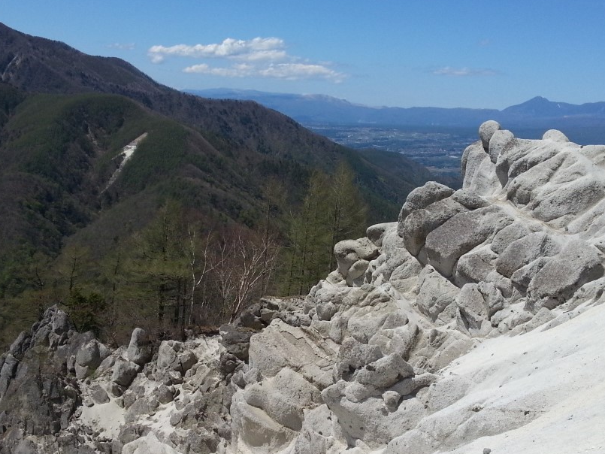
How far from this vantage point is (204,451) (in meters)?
16.3

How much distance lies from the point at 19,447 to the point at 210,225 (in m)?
31.8

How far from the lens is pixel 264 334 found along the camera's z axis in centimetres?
1716

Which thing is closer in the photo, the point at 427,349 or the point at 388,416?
the point at 388,416

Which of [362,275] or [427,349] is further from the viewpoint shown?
[362,275]

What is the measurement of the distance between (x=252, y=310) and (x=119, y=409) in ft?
17.8

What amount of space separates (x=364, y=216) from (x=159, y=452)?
23.7m

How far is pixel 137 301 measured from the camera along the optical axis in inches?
1159

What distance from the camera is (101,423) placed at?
1933cm

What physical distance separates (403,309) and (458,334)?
7.01 ft

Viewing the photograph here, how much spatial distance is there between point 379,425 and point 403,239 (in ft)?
28.2

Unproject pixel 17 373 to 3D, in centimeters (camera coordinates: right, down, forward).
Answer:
(-973, 502, 2065)

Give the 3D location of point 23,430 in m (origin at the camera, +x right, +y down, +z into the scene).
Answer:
(-8.79, 6.41, 19.05)

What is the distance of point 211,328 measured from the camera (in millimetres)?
22347

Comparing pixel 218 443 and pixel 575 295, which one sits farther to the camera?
pixel 218 443

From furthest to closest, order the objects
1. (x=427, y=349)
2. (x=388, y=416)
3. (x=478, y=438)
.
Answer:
(x=427, y=349)
(x=388, y=416)
(x=478, y=438)

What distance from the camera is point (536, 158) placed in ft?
59.1

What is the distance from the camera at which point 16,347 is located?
23104mm

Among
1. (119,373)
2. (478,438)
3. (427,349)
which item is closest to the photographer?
(478,438)

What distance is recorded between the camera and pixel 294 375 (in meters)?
16.0

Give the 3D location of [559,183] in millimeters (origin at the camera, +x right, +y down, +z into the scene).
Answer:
(7320, -1250, 16894)

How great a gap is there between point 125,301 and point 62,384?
9667 mm

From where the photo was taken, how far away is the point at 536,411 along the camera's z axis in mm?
8635
